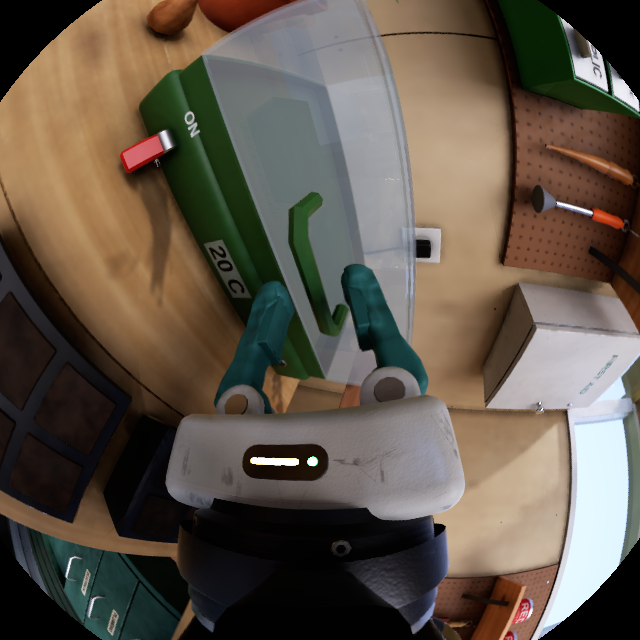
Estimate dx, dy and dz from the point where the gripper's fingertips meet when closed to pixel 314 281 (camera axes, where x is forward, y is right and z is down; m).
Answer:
(-0.008, -0.001, -0.004)

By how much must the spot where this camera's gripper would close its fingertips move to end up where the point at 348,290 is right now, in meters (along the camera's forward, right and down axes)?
(-0.019, 0.015, 0.002)

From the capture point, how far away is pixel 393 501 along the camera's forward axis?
32mm

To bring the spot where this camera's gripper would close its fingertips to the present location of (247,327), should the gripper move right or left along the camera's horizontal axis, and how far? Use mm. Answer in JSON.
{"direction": "left", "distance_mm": 32}

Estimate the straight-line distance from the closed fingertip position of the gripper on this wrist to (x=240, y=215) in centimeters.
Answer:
7.4

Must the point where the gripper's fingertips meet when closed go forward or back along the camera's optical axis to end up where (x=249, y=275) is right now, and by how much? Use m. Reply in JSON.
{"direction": "forward", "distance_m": 0.046}

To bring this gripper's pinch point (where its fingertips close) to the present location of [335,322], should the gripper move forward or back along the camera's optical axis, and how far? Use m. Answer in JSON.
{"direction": "forward", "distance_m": 0.031}

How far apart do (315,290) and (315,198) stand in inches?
1.87

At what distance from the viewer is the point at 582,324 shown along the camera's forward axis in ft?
0.882

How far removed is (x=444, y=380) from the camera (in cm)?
76.3

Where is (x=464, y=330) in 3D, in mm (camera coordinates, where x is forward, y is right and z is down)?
(571, 408, 30)

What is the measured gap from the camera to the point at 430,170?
334 mm

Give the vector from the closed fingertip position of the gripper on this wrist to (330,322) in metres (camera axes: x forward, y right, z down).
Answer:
(0.014, 0.008, 0.017)

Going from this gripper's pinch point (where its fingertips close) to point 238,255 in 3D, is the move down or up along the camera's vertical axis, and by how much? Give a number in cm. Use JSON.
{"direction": "up", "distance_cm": 3.1}

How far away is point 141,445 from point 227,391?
101 mm

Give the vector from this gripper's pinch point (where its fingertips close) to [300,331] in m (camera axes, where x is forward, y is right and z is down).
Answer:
(0.083, -0.015, 0.025)

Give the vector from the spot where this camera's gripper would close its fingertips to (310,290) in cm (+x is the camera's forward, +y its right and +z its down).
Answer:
(-0.4, -0.3, 0.0)

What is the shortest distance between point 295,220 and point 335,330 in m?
0.072

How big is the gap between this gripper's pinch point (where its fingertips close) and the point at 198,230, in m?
0.106

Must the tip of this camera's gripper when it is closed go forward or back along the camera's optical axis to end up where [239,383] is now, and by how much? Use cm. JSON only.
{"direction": "back", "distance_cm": 4.1}
